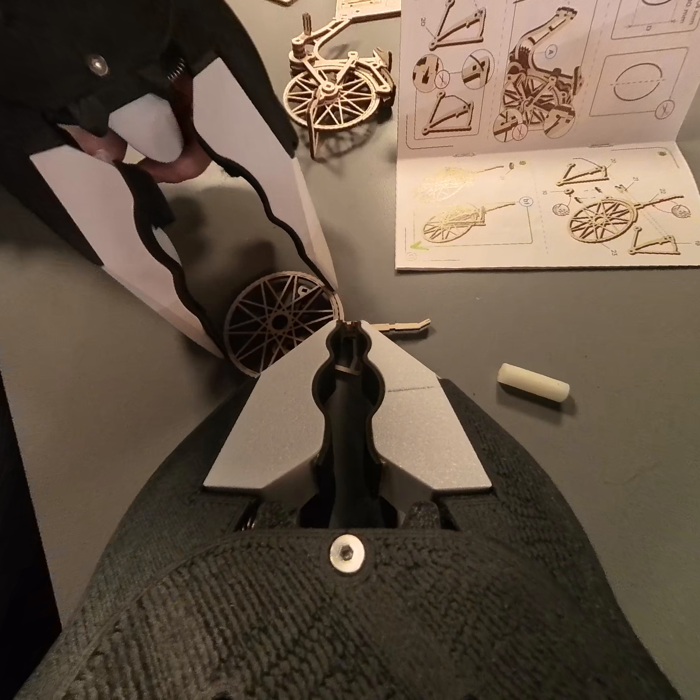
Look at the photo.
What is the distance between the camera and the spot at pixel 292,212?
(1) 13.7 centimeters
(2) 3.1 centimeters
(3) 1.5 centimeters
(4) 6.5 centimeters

(1) 13.7 centimeters

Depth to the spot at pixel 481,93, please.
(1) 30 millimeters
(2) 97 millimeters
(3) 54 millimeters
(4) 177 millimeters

(4) 177 millimeters

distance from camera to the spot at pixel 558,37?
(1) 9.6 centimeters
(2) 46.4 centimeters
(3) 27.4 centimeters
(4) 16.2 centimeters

(4) 16.2 centimeters

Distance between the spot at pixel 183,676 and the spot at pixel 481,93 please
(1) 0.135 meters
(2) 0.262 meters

(2) 0.262 meters

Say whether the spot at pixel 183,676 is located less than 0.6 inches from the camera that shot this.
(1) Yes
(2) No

(2) No

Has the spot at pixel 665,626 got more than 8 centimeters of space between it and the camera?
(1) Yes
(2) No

(1) Yes

